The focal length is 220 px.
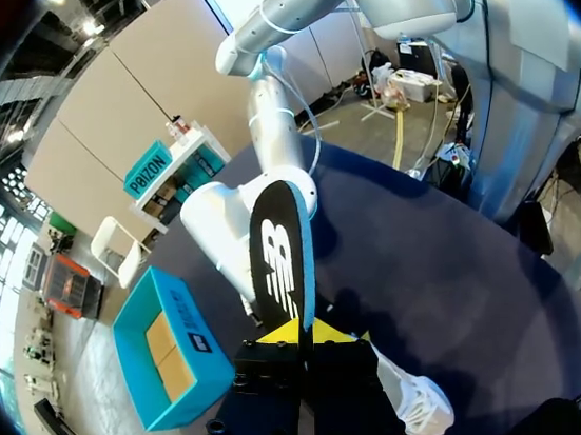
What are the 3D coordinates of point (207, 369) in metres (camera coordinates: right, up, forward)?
(-0.177, -0.302, 0.353)

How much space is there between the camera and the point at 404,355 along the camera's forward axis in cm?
31.1

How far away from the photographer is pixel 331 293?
17.37 inches

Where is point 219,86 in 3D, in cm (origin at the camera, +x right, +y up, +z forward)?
(-62.6, 113.6, 162.7)

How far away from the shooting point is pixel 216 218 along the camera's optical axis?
31.1 centimetres

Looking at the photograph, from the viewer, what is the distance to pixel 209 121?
1760mm

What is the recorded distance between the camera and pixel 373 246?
1.497 ft

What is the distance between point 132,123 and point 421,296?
2.107 m

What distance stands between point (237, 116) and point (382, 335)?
2.032 metres

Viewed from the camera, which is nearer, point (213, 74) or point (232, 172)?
point (232, 172)

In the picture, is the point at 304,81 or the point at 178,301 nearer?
the point at 178,301

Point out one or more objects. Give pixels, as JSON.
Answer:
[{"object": "insole", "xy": [278, 259]}, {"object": "shoe", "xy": [413, 402]}]

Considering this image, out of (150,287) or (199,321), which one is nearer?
(199,321)

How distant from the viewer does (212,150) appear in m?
1.543

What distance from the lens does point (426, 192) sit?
46.7cm

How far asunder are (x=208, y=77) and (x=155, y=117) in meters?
0.544

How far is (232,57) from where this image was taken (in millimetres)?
383

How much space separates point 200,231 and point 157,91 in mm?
1757
